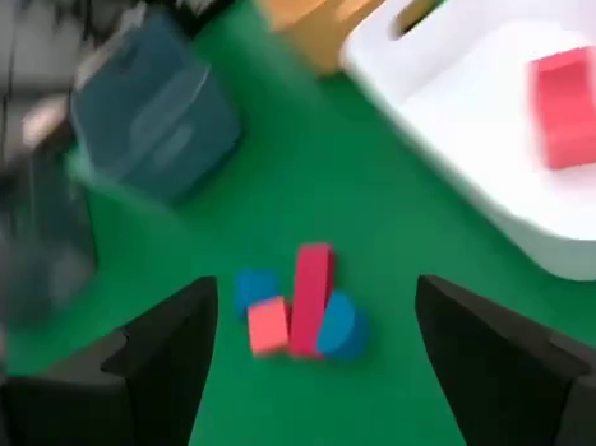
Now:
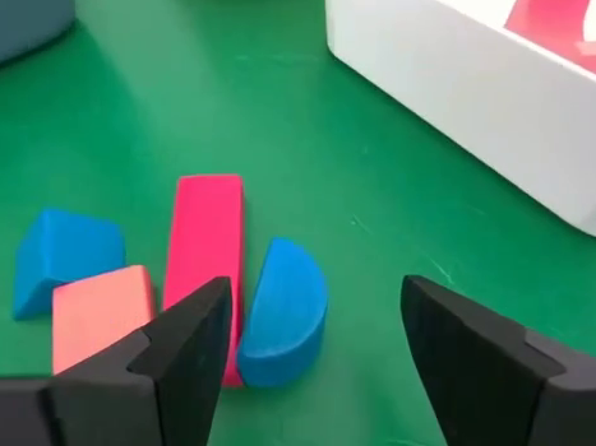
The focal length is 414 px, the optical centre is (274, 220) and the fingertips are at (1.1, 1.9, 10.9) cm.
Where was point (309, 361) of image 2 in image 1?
[359, 348]
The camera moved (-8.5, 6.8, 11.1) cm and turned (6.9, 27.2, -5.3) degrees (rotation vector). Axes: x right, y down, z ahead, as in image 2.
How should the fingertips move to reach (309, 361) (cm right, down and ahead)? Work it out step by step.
Same point in image 1: (359, 348)
Lens distortion: small
Without the rotation = (359, 348) rotated by (-6.9, -27.2, 5.3) degrees = (142, 408)
Disparity in x = 142 - 309 = -167 px
Pixels from centre = 142 - 274 = -132 px
Depth = (focal length * move right - pixels from centre * move ahead) / disparity = (414 * (-8.5) - (-132) * 11.1) / (-167) = (-3519 - (-1465.2)) / (-167) = -2053.8 / (-167) = 12.3 cm
Right of the camera = (x - centre x) * depth / focal length = (309 - 274) * 12.3 / 414 = 1.0 cm
Down from the camera = (y - centre y) * depth / focal length = (361 - 220) * 12.3 / 414 = 4.2 cm
Offset = (right, down, depth) - fingertips = (1.0, 4.2, 12.3) - (1.1, 1.9, 10.9) = (-0.1, 2.3, 1.4) cm
Between the fingers? no
